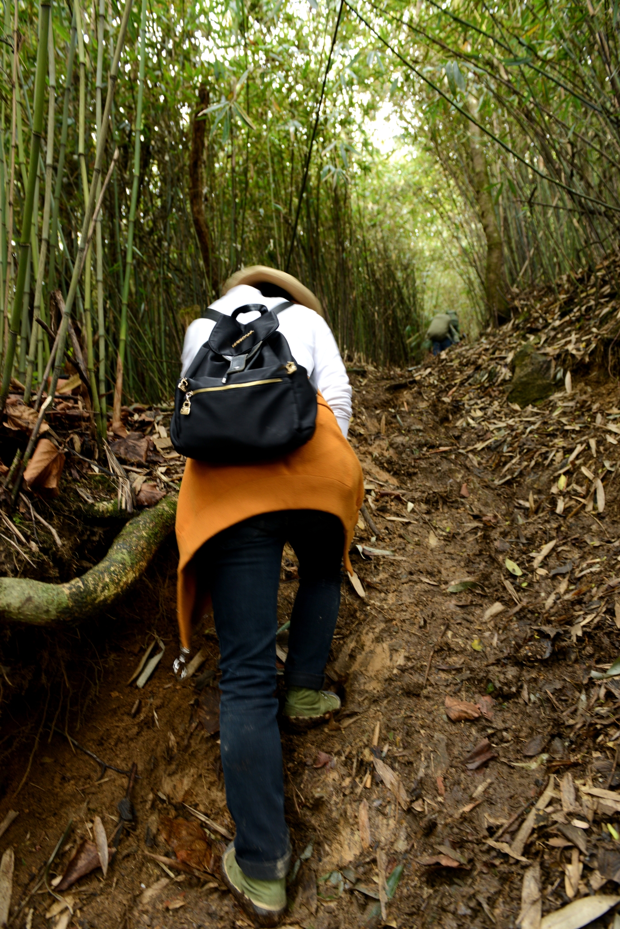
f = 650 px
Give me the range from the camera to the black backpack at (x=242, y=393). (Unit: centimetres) It's about 118.7 centimetres away.
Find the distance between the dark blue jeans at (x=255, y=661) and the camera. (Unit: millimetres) It's about 1240 millimetres away.
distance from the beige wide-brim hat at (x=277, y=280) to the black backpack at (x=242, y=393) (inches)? Looks like 17.6 inches.
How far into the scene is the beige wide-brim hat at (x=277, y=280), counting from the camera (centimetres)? About 151.5 centimetres.
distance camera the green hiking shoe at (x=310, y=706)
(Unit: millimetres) The depth is 1501 millimetres.
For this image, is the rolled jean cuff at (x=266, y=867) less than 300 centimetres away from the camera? yes
